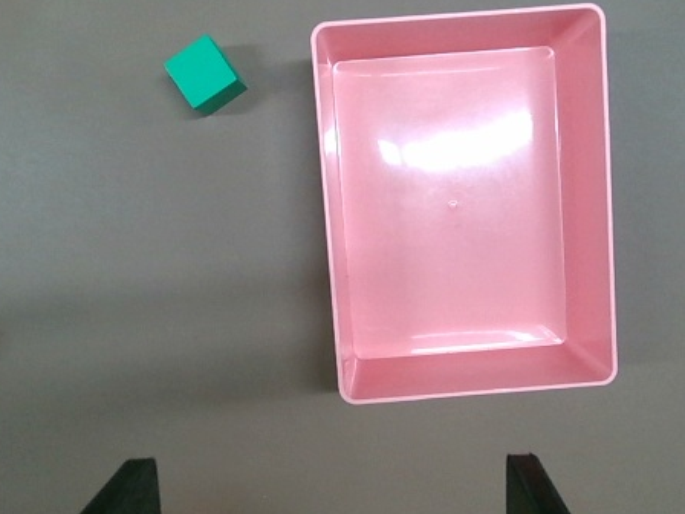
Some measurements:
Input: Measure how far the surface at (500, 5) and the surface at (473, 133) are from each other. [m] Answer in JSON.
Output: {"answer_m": 0.124}
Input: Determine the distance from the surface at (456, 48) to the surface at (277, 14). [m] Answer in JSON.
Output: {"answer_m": 0.174}
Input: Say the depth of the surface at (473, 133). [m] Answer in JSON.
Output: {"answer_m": 0.570}
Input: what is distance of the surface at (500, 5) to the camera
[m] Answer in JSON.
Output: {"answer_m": 0.554}
